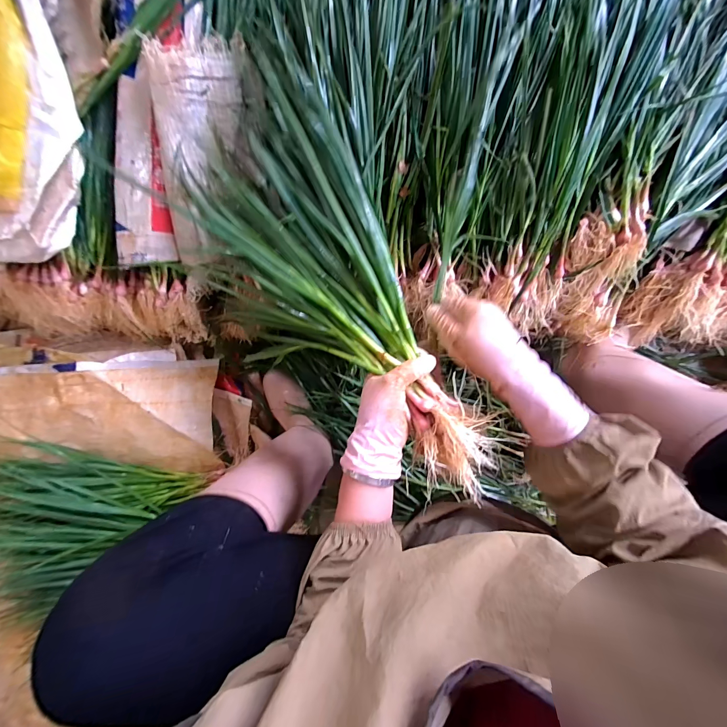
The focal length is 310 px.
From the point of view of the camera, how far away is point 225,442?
2.257ft

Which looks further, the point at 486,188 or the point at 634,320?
the point at 634,320

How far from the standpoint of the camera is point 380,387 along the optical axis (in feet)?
1.122

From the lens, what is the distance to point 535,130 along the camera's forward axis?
42.7 cm

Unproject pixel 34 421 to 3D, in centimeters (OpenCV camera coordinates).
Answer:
(-67.0, 11.7, 63.9)

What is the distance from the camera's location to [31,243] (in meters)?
0.470

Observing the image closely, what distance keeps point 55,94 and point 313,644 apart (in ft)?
2.611

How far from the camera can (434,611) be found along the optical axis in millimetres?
199

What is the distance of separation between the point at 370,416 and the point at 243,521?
0.649 ft

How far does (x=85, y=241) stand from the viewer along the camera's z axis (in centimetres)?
58.0

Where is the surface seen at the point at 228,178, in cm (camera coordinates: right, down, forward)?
(-17.6, -24.1, 41.0)

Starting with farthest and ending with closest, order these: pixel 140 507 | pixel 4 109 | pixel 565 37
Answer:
pixel 140 507, pixel 4 109, pixel 565 37

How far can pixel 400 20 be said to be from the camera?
0.423 m

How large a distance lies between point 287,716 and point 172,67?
2.307 feet

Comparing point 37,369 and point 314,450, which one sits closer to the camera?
point 314,450

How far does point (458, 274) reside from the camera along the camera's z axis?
525mm

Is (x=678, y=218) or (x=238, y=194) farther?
(x=678, y=218)

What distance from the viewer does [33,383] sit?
2.154ft

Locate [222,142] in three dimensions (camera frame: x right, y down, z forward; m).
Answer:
(-0.220, -0.344, 0.489)

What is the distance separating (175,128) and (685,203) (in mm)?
787

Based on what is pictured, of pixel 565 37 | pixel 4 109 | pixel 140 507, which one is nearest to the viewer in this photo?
pixel 565 37

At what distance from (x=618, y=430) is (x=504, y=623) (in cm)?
21.7

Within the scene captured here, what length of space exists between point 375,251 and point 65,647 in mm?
443
